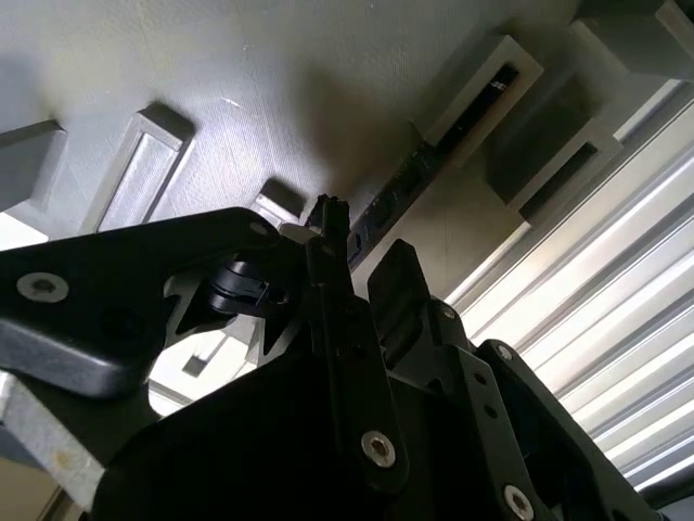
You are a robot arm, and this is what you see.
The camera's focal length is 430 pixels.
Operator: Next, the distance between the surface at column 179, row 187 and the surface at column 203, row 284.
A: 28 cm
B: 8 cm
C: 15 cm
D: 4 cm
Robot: B
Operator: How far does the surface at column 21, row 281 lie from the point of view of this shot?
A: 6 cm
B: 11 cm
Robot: A
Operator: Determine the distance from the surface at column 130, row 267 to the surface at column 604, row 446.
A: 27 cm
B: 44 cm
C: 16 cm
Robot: A
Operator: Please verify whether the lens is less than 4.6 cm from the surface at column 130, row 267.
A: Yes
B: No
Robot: B
